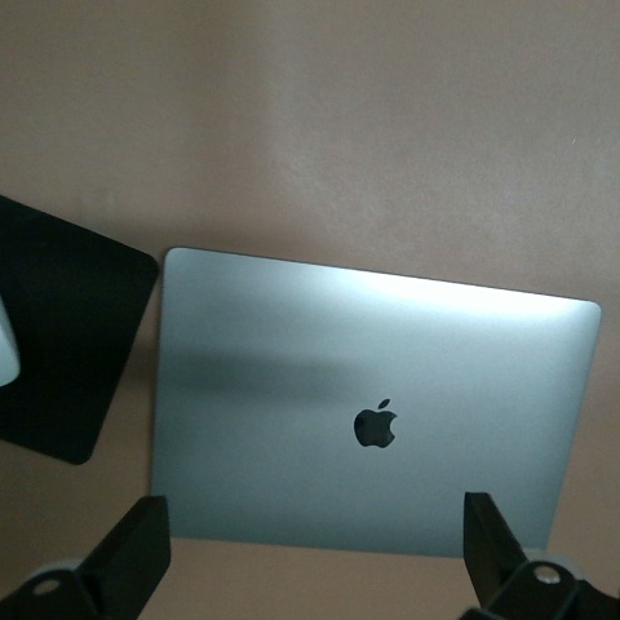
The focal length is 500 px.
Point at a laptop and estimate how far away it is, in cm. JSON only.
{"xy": [336, 403], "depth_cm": 35.3}
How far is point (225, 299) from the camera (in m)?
0.33
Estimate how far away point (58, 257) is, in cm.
32.5
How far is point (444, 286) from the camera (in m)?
0.34
